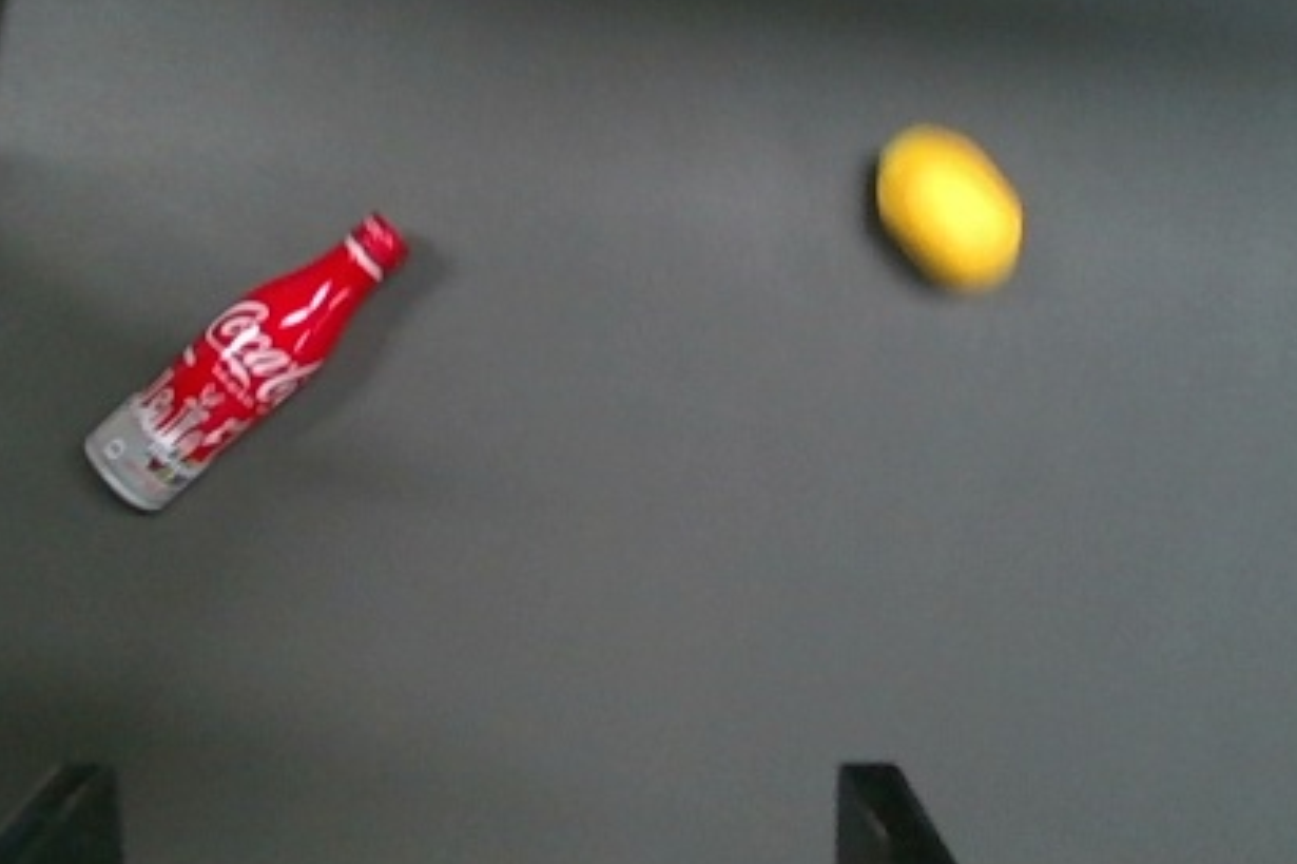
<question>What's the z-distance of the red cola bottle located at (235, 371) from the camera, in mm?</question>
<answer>approximately 602 millimeters</answer>
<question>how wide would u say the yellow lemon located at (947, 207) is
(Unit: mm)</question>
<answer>approximately 87 millimeters</answer>
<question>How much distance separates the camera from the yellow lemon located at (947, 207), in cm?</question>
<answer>approximately 59.1 centimeters</answer>
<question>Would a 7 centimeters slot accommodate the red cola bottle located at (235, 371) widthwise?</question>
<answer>yep</answer>
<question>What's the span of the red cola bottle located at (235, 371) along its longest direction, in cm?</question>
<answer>approximately 19.2 centimeters</answer>
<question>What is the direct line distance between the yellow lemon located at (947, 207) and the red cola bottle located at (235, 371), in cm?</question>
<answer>approximately 35.7 centimeters</answer>
